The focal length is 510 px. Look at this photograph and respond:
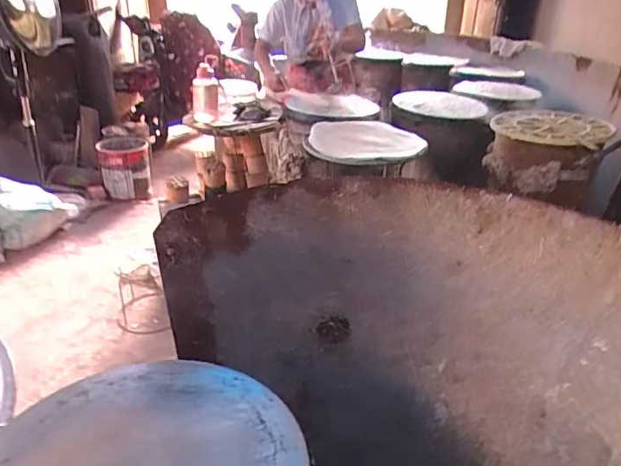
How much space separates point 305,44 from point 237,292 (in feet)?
4.865

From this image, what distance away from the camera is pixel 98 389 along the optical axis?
0.680 metres

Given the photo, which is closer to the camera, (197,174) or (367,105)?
(367,105)

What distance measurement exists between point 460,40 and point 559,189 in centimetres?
132.0

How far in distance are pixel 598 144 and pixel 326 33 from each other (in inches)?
43.96

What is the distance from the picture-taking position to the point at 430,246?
0.949 meters

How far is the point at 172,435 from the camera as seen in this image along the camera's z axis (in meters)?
0.603

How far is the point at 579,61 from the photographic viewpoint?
2.059 metres

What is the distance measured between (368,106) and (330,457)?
1.277 metres

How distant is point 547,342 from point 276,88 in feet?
5.359

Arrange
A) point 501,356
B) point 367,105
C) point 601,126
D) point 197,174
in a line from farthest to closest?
point 197,174 → point 367,105 → point 601,126 → point 501,356

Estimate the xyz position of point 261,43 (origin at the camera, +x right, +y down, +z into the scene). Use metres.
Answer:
(-0.210, -0.809, 2.161)

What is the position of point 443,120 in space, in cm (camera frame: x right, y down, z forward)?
(47.1, -39.7, 178.7)

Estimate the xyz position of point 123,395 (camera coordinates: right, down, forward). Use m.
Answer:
(-0.248, 0.216, 0.679)

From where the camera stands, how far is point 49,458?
0.574 metres

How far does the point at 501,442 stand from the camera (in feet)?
3.436

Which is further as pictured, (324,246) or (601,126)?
(601,126)

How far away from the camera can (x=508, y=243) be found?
0.865 meters

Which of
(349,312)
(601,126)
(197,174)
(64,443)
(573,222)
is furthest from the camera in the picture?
(197,174)

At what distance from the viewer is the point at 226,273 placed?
0.960 m

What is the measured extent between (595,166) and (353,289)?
3.562 ft

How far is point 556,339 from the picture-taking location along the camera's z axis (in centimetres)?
87.4

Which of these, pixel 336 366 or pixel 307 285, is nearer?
pixel 307 285
